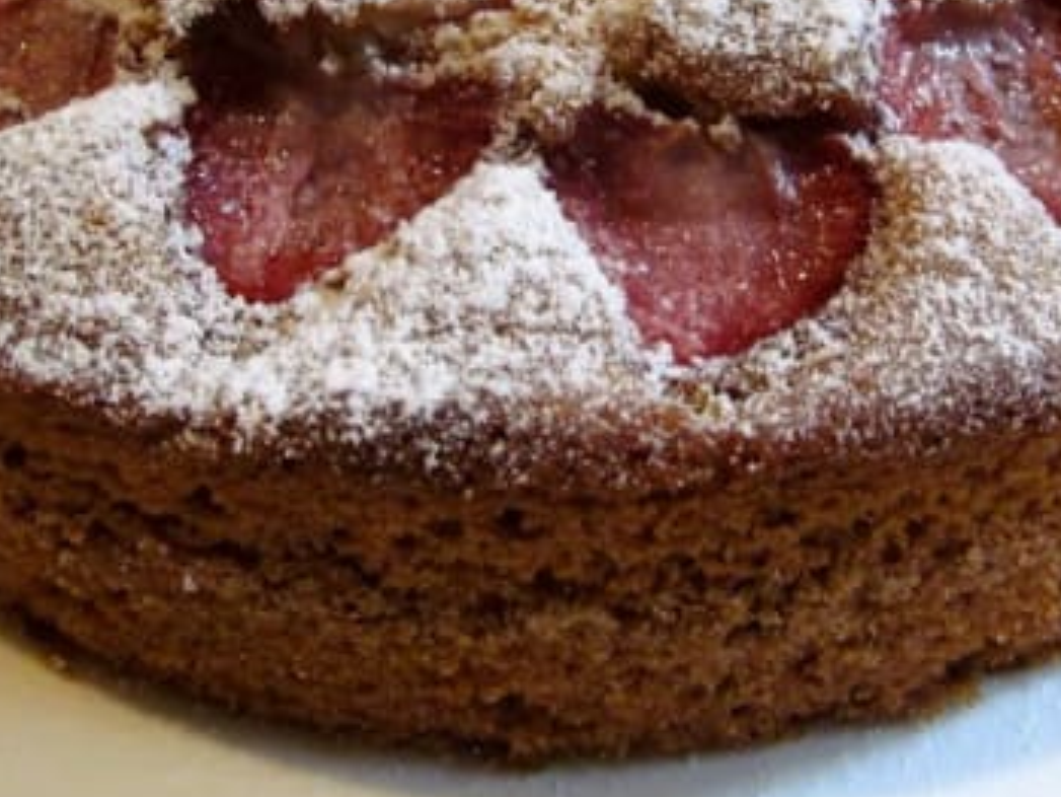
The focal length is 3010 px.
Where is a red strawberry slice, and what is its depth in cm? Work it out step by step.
Location: (712, 223)
Edges: (551, 187), (858, 254)
Apparent size = √((858 - 551)² + (254 - 187)²) = 314 px
True size ≈ 3.6 cm
Distance from the camera = focal length × true size / apparent size = 3010 × 3.6 / 314 = 34.5 cm
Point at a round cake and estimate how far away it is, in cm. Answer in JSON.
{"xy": [570, 83], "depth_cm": 34.5}
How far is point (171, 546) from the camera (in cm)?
33.5
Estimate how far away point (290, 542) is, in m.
0.330
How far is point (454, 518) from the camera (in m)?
0.324
